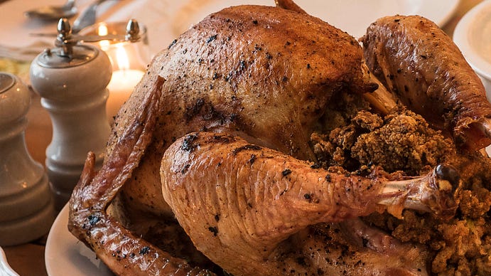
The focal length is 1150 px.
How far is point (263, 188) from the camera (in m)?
0.71
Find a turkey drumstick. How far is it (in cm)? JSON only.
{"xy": [299, 221], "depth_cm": 69.7}
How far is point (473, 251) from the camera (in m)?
0.74
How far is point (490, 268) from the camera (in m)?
0.74
